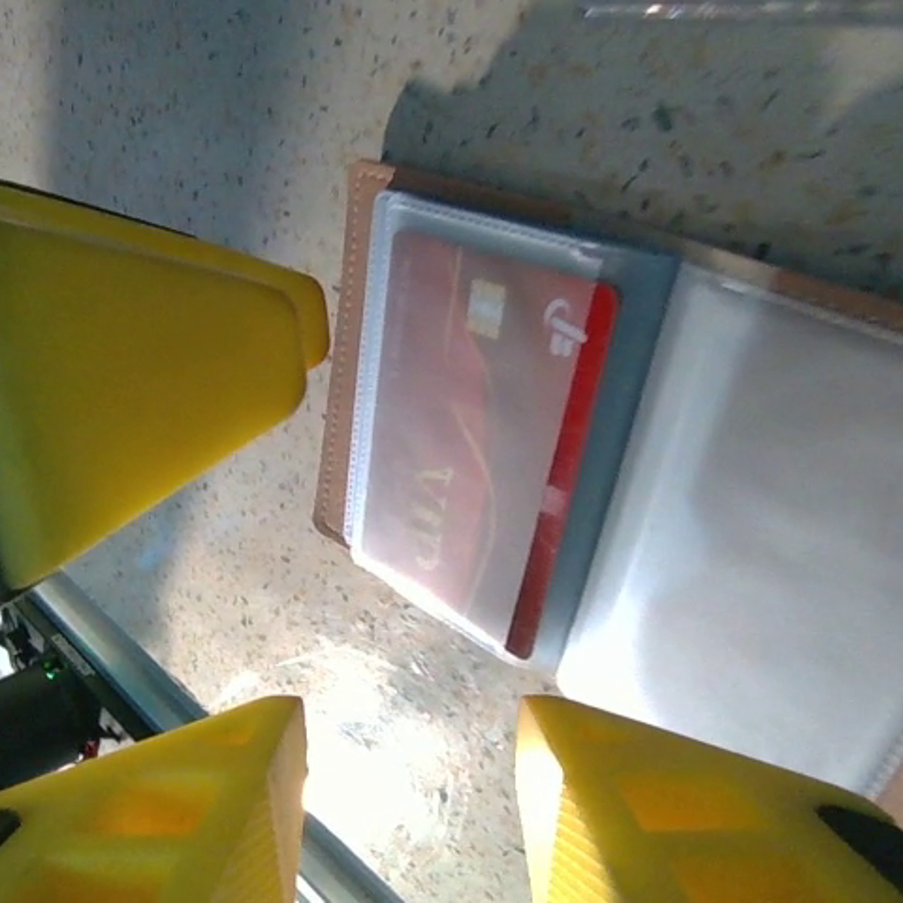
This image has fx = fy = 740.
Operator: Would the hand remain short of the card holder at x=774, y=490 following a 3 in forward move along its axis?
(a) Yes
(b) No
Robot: (b)
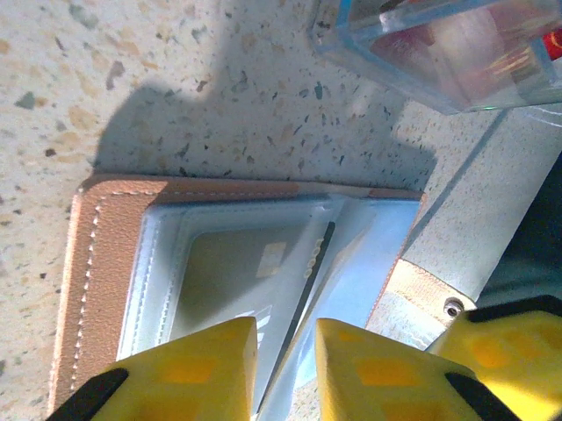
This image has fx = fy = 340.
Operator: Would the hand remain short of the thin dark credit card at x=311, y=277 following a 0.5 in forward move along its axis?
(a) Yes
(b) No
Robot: (a)
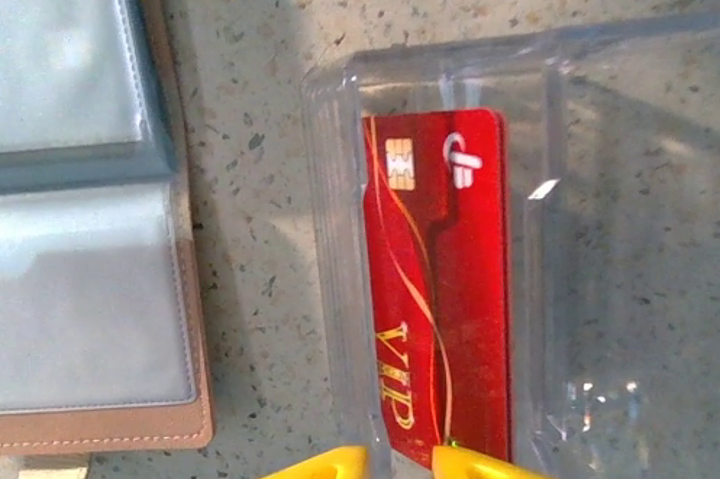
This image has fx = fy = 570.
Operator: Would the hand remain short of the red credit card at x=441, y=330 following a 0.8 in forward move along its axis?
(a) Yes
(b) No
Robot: (a)
